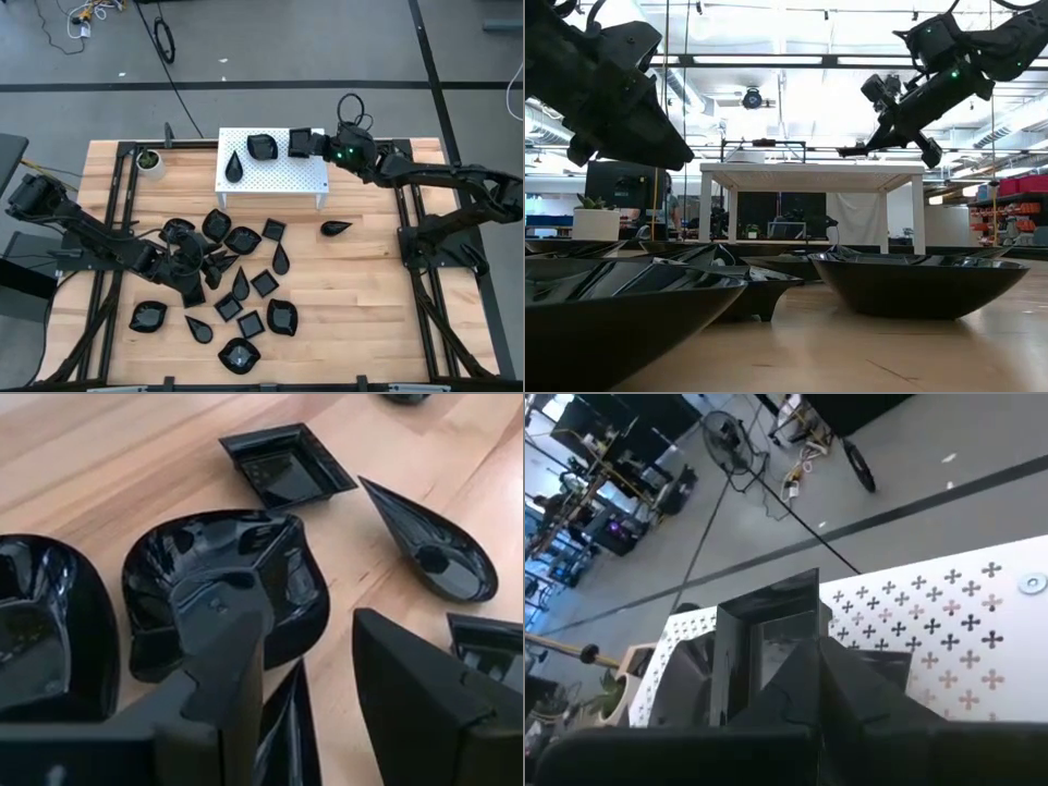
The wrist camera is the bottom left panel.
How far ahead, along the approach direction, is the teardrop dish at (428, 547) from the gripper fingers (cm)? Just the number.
15.5
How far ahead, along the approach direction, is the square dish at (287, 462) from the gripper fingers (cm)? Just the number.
20.2
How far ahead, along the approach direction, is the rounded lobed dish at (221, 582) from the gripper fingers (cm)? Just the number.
11.0
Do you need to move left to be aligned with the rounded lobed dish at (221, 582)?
Yes.
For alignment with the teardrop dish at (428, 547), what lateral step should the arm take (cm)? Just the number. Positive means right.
7.9
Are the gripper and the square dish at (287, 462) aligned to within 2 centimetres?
Yes.
